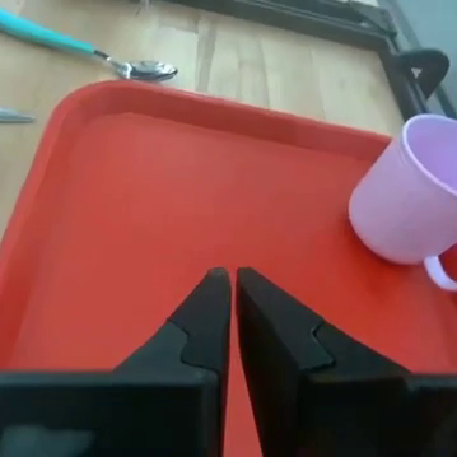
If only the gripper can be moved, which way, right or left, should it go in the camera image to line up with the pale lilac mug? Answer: right
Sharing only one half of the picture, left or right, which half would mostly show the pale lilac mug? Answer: right
